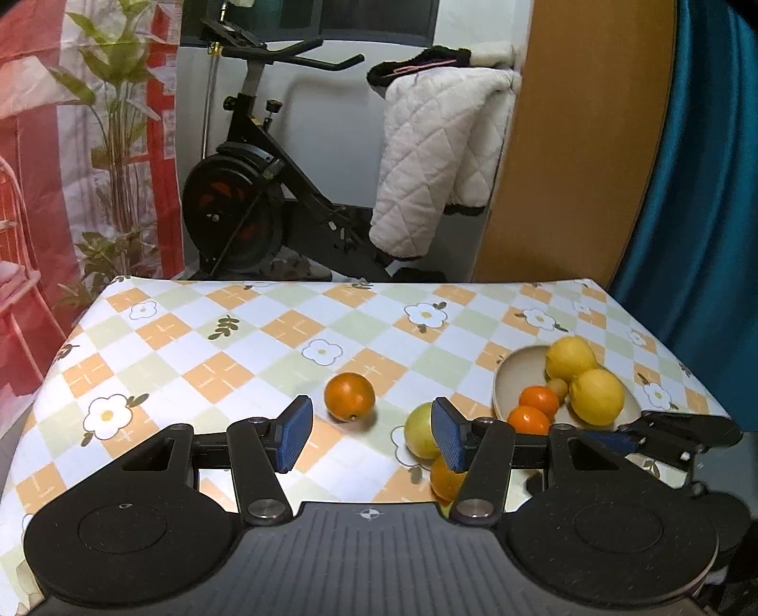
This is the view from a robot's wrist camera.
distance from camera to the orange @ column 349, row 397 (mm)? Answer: From where the picture was taken, the orange @ column 349, row 397 is about 286 millimeters away.
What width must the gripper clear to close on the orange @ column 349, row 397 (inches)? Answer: The orange @ column 349, row 397 is roughly 1.7 inches across.
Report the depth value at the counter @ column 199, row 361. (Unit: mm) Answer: The estimated depth of the counter @ column 199, row 361 from the camera is 337 millimeters.
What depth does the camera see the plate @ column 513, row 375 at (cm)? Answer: The camera is separated from the plate @ column 513, row 375 by 36.3 centimeters.
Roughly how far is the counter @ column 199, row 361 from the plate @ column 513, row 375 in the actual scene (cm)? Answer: In the real scene, the counter @ column 199, row 361 and the plate @ column 513, row 375 are separated by 33.6 centimeters, point to point.
